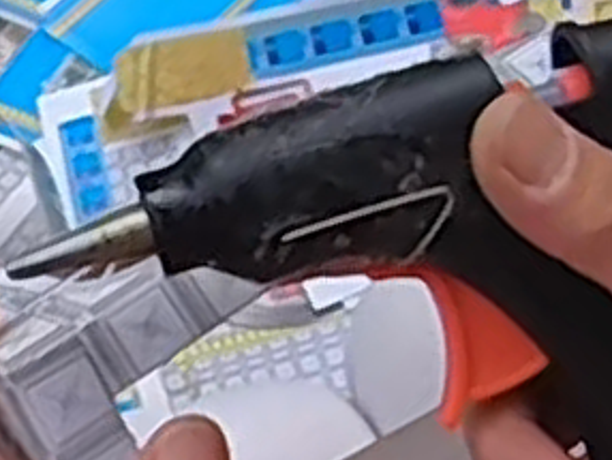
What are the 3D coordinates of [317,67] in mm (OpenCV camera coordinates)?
(10, -131, 1094)

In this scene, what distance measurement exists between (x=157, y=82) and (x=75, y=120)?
91mm

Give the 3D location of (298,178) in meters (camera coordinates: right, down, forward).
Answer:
(-0.001, -0.009, 0.241)

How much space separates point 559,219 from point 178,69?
0.850 meters

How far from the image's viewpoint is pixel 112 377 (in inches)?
10.45

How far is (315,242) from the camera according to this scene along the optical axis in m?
0.243

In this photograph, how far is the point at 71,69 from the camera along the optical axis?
1151 mm

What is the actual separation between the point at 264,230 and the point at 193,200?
0.013m

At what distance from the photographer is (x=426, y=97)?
24.5cm

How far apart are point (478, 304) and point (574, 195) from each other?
36mm

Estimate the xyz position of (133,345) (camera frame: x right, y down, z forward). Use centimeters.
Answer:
(-3.3, 2.2, 26.8)

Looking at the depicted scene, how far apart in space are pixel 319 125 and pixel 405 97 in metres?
0.017

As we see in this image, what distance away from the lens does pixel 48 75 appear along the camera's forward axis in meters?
1.151

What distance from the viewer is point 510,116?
0.232 m

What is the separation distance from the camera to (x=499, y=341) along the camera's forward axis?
0.862 feet

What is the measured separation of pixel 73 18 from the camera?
1168mm

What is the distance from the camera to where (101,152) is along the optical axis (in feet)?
3.560

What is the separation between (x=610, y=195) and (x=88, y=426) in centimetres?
10.8
